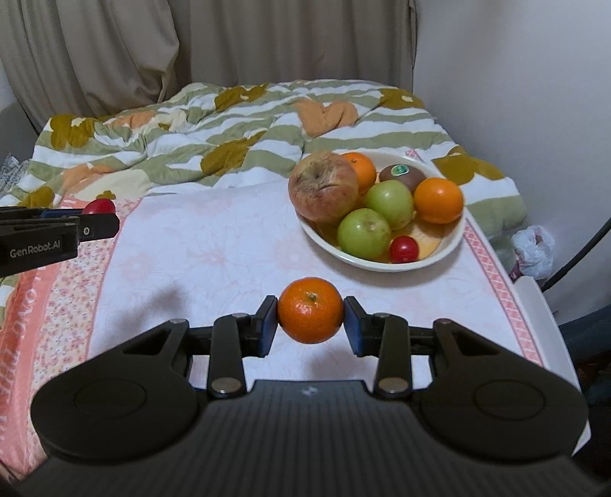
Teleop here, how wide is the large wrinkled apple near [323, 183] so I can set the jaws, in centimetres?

6.8 cm

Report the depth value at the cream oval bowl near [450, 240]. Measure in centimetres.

Estimated at 27.8 cm.

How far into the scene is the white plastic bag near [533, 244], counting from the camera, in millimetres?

Roughly 616 mm from the viewpoint.

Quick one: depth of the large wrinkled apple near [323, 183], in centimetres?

Close to 25.9 cm.

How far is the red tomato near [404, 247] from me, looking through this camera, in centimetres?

The red tomato near [404, 247] sits about 27.2 cm away.

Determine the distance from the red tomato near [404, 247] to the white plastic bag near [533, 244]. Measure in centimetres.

Close to 64.0 cm.

